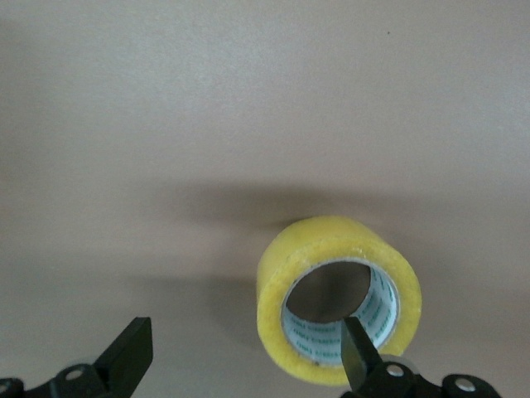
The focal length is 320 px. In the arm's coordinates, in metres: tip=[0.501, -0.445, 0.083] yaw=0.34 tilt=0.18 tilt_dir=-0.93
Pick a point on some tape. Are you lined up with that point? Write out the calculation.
Tape: at (301, 343)
Where the gripper would land: (247, 258)
Gap right in the image ~ 0.033 m
Gap up in the image ~ -0.042 m
Image right, in the arm's axes = (cos(yaw), sin(yaw)) = (cos(0.34), sin(0.34)) = (0.943, 0.333)
Image up, in the arm's axes = (-sin(yaw), cos(yaw)) = (-0.333, 0.943)
Move = gap right * image right + gap up * image up = 0.033 * (0.943, 0.333) + (-0.042) * (-0.333, 0.943) = (0.045, -0.029) m
Target = tip + move = (0.501, -0.445) + (0.045, -0.029) = (0.546, -0.474) m
Distance to move = sqrt(0.045**2 + (-0.029)**2) = 0.054 m
Lined up (within 0.02 m)? 0.054 >= 0.02, so no
